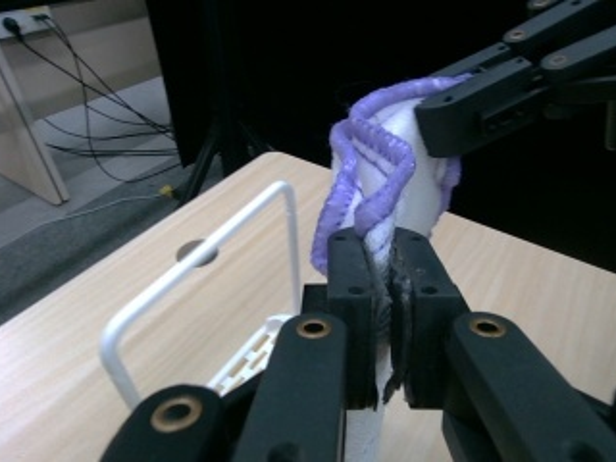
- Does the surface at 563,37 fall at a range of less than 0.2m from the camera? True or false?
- True.
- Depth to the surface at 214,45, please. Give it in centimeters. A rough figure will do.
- Close to 128cm.
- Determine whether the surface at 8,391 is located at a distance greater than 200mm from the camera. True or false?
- True.
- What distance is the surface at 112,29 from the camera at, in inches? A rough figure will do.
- Estimated at 57in.
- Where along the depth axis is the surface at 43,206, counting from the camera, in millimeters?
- It's about 1565mm away.
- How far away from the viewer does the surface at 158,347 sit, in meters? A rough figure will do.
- 0.41m.
